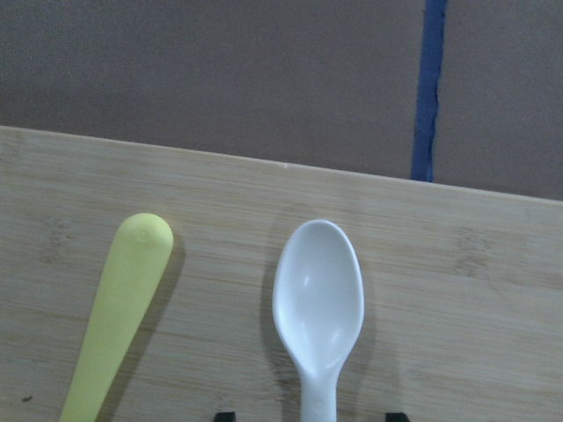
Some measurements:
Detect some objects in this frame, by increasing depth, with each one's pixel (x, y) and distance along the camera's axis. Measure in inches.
- white plastic spoon: [318, 300], 6.1 in
- yellow-green utensil handle: [140, 251], 6.2 in

